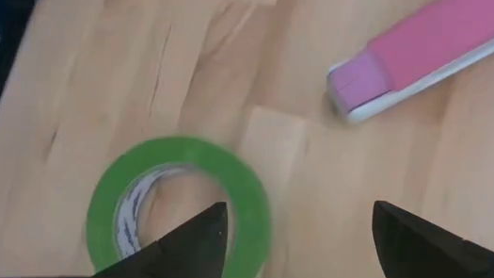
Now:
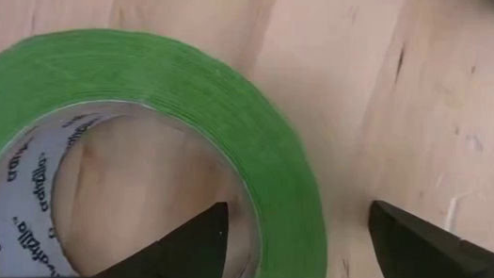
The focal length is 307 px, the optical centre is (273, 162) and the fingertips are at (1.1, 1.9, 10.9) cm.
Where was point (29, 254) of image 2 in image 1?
[127, 239]
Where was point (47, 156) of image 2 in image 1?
[141, 191]
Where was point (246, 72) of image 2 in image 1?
[235, 151]
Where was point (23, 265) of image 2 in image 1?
[125, 244]
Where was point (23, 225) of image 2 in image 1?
[126, 224]
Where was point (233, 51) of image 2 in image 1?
[229, 143]
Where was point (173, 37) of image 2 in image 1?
[202, 137]
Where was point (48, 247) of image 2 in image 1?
[133, 238]
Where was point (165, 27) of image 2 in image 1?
[198, 133]
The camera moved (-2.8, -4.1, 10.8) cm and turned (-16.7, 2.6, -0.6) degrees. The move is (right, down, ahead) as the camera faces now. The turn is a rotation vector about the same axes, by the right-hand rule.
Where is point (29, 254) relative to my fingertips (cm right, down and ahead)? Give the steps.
Match in image 1: (127, 239)
Lens distortion: small
Without the rotation = (127, 239) rotated by (16.7, -2.6, 0.6) degrees = (114, 147)
Disparity in y = 147 - 254 = -107 px
Pixels from centre = 147 - 162 = -15 px
Depth = (focal length * move down - pixels from centre * move ahead) / disparity = (307 * (-4.1) - (-15) * 10.8) / (-107) = (-1258.7 - (-162)) / (-107) = -1096.7 / (-107) = 10.2 cm
Right of the camera = (x - centre x) * depth / focal length = (29 - 273) * 10.2 / 307 = -8.1 cm
Down from the camera = (y - centre y) * depth / focal length = (254 - 162) * 10.2 / 307 = 3.1 cm
Offset = (right, down, depth) - fingertips = (-8.1, 3.1, 10.2) - (1.1, 1.9, 10.9) = (-9.2, 1.2, -0.7) cm
Between the fingers? no
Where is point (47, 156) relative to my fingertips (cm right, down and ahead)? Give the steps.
Match in image 1: (141, 191)
Lens distortion: small
Without the rotation = (141, 191) rotated by (16.7, -2.6, 0.6) degrees = (122, 99)
Disparity in x = 122 - 47 = 75 px
Pixels from centre = 122 - 273 = -151 px
Depth = (focal length * move right - pixels from centre * move ahead) / disparity = (307 * (-2.8) - (-151) * 10.8) / 75 = (-859.6 - (-1630.8)) / 75 = 771.2 / 75 = 10.3 cm
Right of the camera = (x - centre x) * depth / focal length = (47 - 273) * 10.3 / 307 = -7.6 cm
Down from the camera = (y - centre y) * depth / focal length = (156 - 162) * 10.3 / 307 = -0.2 cm
Offset = (right, down, depth) - fingertips = (-7.6, -0.2, 10.3) - (1.1, 1.9, 10.9) = (-8.7, -2.1, -0.6) cm
Between the fingers? no
